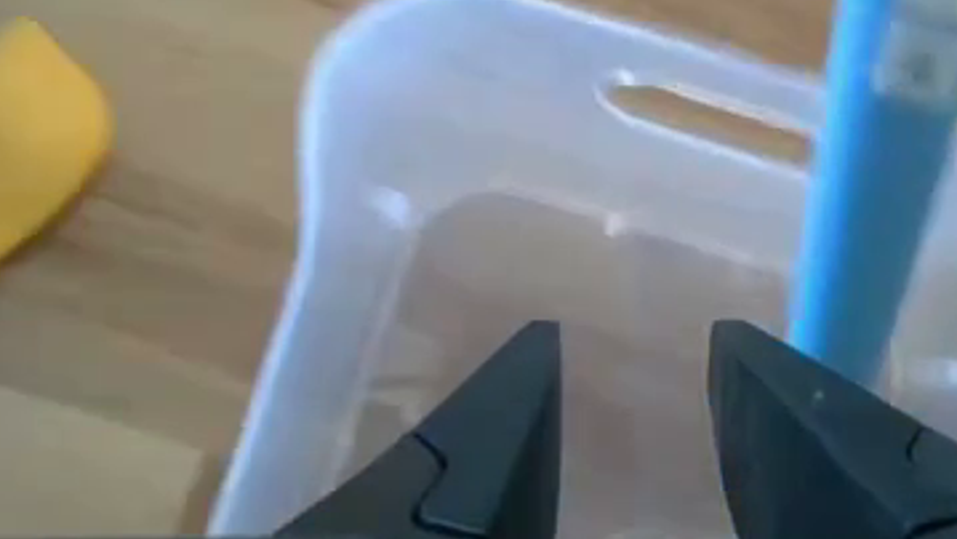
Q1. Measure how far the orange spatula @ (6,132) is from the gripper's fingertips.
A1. 16.6 cm

